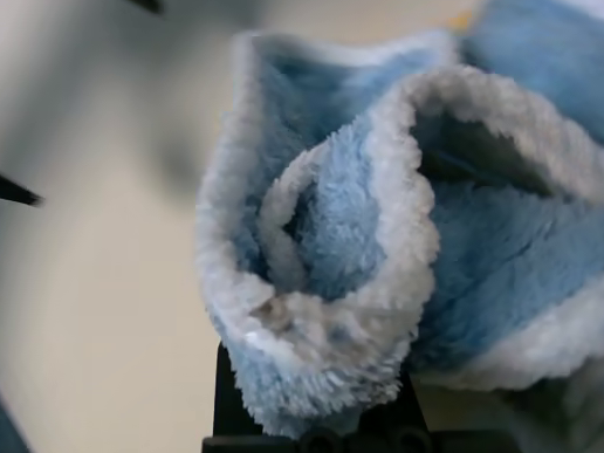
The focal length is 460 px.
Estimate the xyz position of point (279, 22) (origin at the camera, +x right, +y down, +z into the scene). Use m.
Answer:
(-0.009, -0.081, 0.185)

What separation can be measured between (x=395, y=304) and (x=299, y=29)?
139 mm

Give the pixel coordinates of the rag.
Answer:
[383, 220]

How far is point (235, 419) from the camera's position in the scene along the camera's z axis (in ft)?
0.272

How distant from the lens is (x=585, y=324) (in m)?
0.087

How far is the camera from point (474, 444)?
0.216ft

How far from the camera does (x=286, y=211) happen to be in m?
0.094

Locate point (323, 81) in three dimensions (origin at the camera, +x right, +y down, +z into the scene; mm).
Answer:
(6, -41, 132)

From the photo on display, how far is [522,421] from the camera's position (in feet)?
0.372

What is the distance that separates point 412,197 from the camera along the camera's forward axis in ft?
0.260

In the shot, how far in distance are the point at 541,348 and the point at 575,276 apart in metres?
0.015

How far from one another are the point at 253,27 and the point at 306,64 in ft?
0.243

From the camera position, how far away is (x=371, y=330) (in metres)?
0.073

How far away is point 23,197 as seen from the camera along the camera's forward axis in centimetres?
16.2
